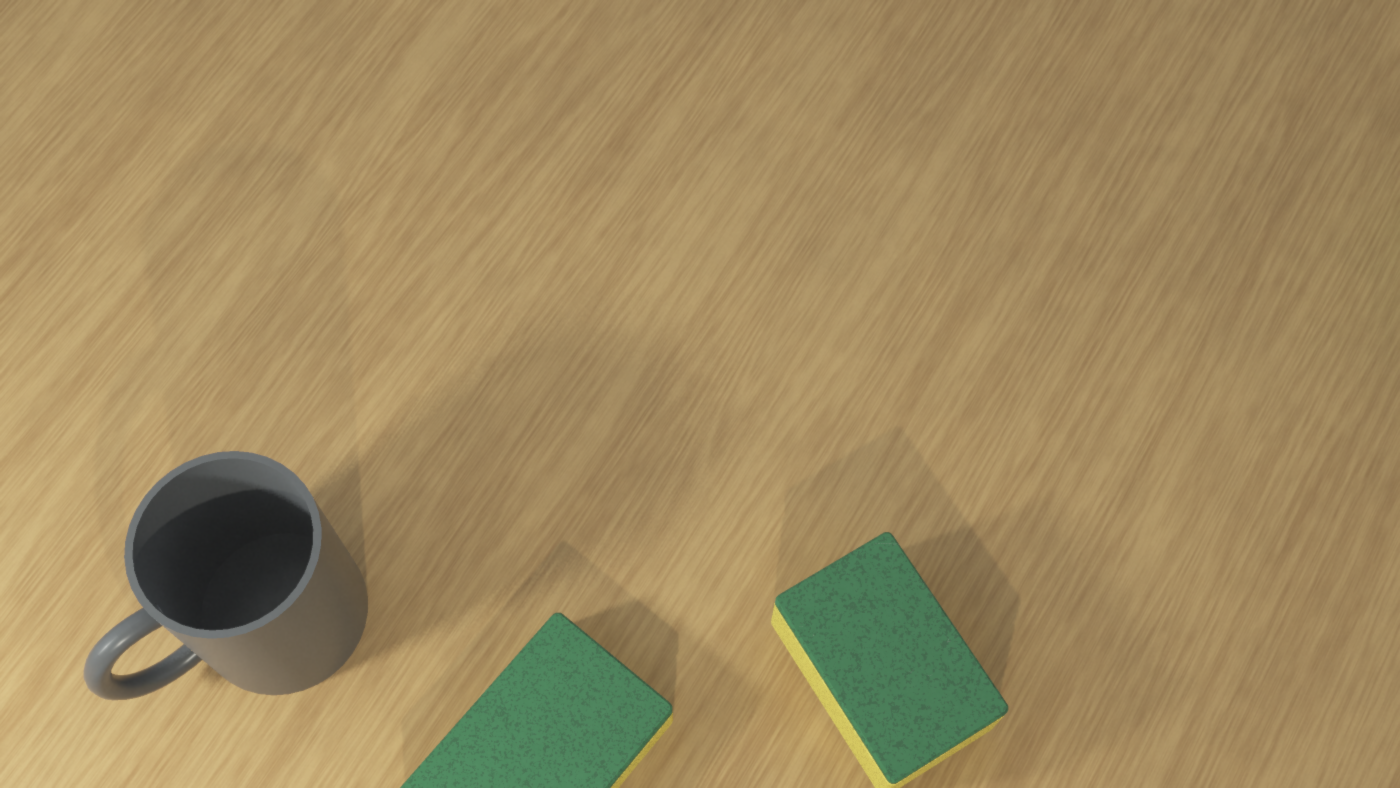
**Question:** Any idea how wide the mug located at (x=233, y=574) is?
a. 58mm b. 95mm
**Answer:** b

